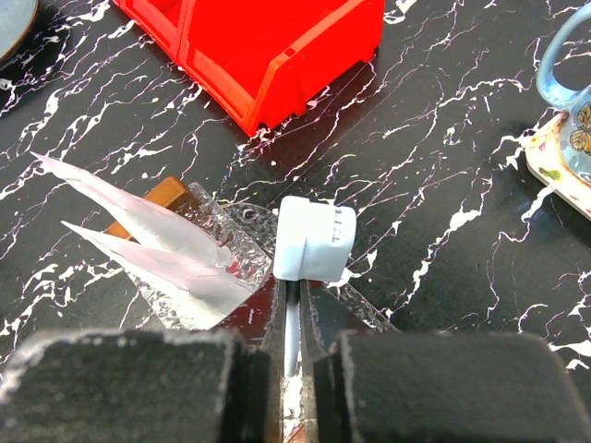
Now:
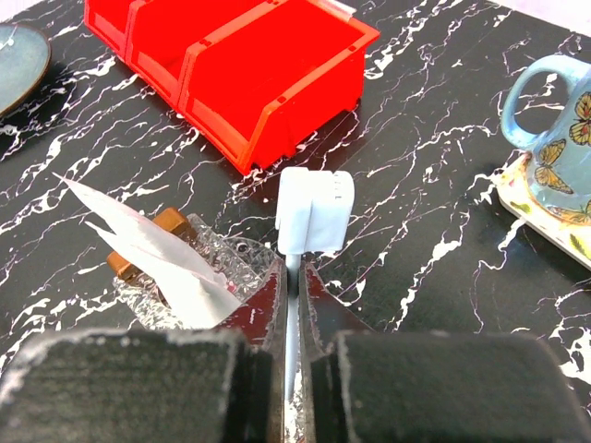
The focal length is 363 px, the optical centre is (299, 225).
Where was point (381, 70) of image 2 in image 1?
[403, 13]
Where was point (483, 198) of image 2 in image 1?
[509, 163]
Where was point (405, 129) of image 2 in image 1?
[427, 83]
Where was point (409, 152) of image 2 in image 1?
[430, 110]
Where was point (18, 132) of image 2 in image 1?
[13, 86]
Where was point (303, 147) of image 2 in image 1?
[314, 103]
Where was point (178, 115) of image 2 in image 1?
[179, 68]
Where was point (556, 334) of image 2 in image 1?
[576, 312]
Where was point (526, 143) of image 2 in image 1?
[564, 101]
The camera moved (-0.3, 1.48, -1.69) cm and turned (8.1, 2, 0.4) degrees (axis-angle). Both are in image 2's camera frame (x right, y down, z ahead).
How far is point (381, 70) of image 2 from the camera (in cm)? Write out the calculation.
Match in image 1: (403, 13)
Lens distortion: small
Without the rotation = (403, 13) rotated by (-8.1, -2, -0.4) degrees = (382, 78)
Parallax in y = 78 − 70 = 8 px, too small to triangulate
Estimated depth ≈ 43.0 cm
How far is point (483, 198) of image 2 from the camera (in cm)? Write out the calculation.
Match in image 1: (509, 163)
Lens distortion: small
Without the rotation = (509, 163) rotated by (-8.1, -2, -0.4) degrees = (489, 214)
Parallax in y = 214 − 198 = 16 px
Pixels from centre = 214 − 225 = -11 px
Depth = (focal length × move down − pixels from centre × move ahead) ÷ parallax = (363 × 1.48 − (-11) × (-1.69)) ÷ 16 = (537.24 − 18.59) ÷ 16 = 518.65 ÷ 16 = 32.4 cm
